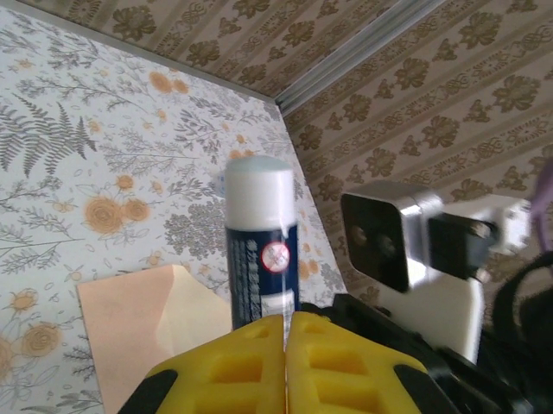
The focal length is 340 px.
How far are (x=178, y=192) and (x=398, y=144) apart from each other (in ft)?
1.578

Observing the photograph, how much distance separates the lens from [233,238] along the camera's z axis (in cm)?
11.0

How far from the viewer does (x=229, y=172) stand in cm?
10.8

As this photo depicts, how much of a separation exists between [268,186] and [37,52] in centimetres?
45.9

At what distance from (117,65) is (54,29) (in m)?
0.082

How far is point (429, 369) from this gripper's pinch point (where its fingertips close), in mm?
65

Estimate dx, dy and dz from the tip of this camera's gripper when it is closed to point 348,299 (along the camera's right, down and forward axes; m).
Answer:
(0.035, 0.014, 0.084)

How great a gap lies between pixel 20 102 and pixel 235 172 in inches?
15.48

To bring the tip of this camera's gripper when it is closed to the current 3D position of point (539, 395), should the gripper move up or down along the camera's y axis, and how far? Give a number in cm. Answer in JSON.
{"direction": "down", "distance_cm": 5.9}

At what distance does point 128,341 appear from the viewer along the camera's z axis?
0.352 m

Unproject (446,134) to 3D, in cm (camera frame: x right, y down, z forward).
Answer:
(33.2, -14.7, 66.6)

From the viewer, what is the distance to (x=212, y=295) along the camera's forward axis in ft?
1.499

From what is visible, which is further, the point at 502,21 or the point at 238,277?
the point at 502,21

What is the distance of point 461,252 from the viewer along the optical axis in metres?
0.126

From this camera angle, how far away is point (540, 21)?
0.576 metres

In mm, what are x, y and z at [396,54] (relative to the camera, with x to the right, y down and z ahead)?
(252, -331, 722)

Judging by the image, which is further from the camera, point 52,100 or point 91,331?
point 52,100

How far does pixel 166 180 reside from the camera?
47.9cm

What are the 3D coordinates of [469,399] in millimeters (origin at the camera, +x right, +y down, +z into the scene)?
(69, 70, 121)

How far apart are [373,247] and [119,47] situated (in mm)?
543

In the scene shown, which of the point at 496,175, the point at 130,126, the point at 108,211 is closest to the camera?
the point at 108,211

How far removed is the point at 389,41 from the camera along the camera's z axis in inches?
28.75

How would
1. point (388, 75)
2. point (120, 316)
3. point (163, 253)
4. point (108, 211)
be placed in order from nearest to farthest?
point (120, 316) < point (108, 211) < point (163, 253) < point (388, 75)

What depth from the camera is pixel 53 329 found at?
30.9 centimetres

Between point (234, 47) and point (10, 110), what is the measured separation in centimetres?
41.6

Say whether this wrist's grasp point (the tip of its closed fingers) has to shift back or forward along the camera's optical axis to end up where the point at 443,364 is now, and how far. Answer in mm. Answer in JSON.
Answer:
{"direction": "forward", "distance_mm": 34}

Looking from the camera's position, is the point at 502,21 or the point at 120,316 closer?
the point at 120,316
